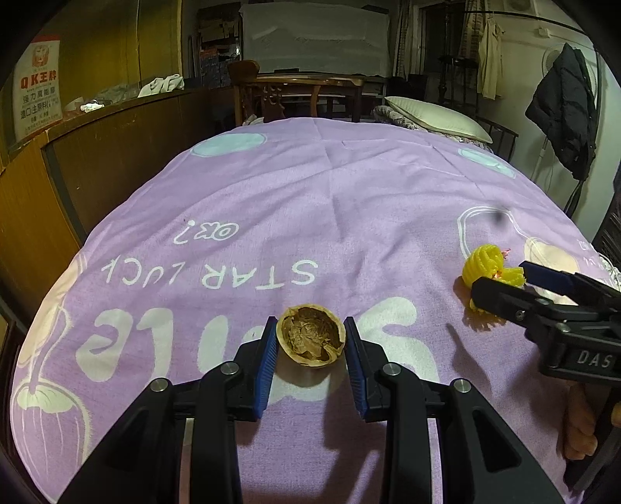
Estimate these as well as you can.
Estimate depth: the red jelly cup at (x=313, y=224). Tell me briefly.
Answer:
I don't see the red jelly cup anywhere in the frame.
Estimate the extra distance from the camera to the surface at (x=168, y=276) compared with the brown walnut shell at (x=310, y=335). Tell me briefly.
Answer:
3.9 cm more distance.
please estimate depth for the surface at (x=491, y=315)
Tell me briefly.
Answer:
Estimated at 13.7 cm.
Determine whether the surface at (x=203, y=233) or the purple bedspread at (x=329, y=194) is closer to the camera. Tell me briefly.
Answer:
The surface at (x=203, y=233), it seems.
